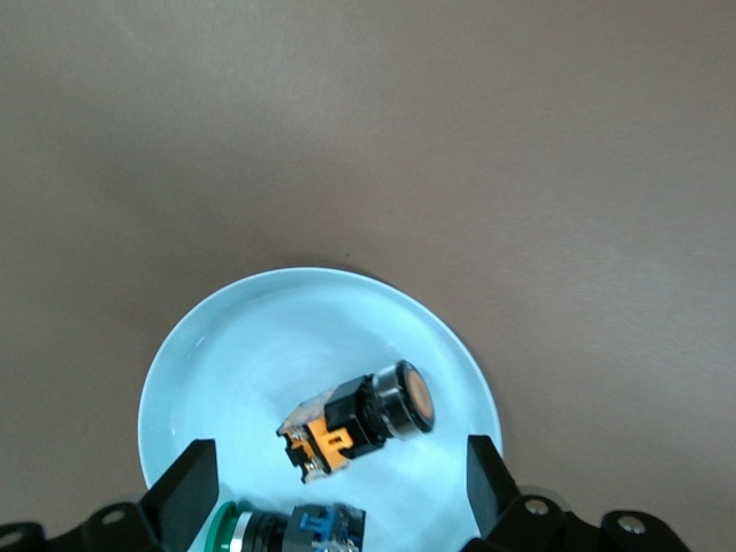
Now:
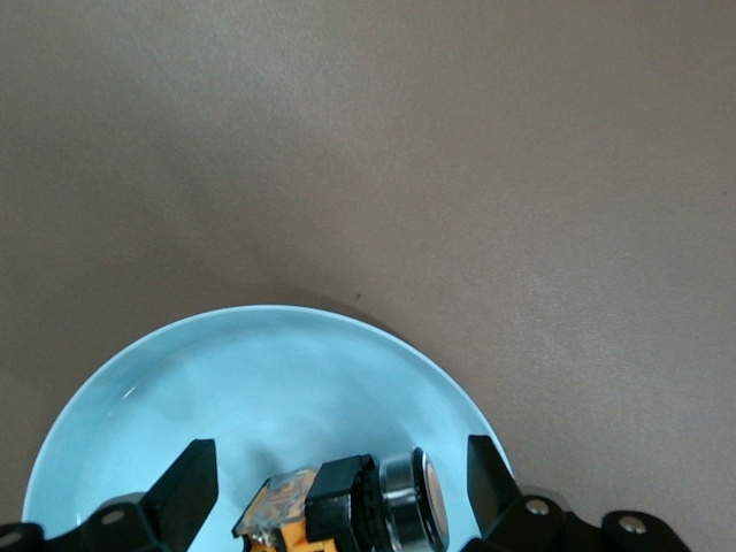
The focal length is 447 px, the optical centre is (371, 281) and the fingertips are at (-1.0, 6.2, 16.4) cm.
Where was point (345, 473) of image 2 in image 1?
[352, 387]
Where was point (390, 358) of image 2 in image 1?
[378, 298]
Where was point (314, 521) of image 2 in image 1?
[331, 418]
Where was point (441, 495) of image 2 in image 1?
[427, 393]
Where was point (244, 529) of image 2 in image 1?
[284, 430]
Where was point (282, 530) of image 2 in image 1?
[309, 426]
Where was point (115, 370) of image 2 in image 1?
[188, 326]
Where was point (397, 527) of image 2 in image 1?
[391, 418]
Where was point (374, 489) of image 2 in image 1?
[371, 393]
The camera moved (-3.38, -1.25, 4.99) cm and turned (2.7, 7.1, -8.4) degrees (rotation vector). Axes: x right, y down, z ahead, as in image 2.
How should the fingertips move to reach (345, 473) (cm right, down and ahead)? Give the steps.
Same point in image 1: (352, 387)
Lens distortion: small
With the camera's turn undone = (352, 387) rotated by (-2.7, -7.1, 8.4) degrees = (278, 403)
Disparity in y = 403 - 473 = -70 px
Pixels from centre = 403 - 281 = 122 px
Depth = (focal length × move down - pixels from centre × move ahead) / disparity = (447 × (-1.25) - 122 × 4.99) / (-70) = (-558.75 - 608.78) / (-70) = -1167.53 / (-70) = 16.7 cm
Right of the camera = (x - centre x) × depth / focal length = (345 - 371) × 16.7 / 447 = -1.0 cm
Down from the camera = (y - centre y) × depth / focal length = (473 - 281) × 16.7 / 447 = 7.2 cm
Offset = (right, down, depth) - fingertips = (-1.0, 7.2, 16.7) - (-1.0, 6.2, 16.4) = (0.0, 1.0, 0.3) cm
Is that point where the fingertips would close? maybe
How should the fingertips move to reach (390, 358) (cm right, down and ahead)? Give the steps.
Same point in image 1: (378, 298)
Lens distortion: small
With the camera's turn undone = (378, 298) rotated by (-2.7, -7.1, 8.4) degrees = (318, 316)
Disparity in x = 318 - 390 = -72 px
Pixels from centre = 318 - 371 = -53 px
Depth = (focal length × move right - pixels from centre × move ahead) / disparity = (447 × (-3.38) - (-53) × 4.99) / (-72) = (-1510.86 - (-264.47)) / (-72) = -1246.39 / (-72) = 17.3 cm
Right of the camera = (x - centre x) × depth / focal length = (390 - 371) × 17.3 / 447 = 0.7 cm
Down from the camera = (y - centre y) × depth / focal length = (358 - 281) × 17.3 / 447 = 3.0 cm
Offset = (right, down, depth) - fingertips = (0.7, 3.0, 17.3) - (-1.0, 6.2, 16.4) = (1.7, -3.2, 0.9) cm
Is that point where the fingertips would close? no
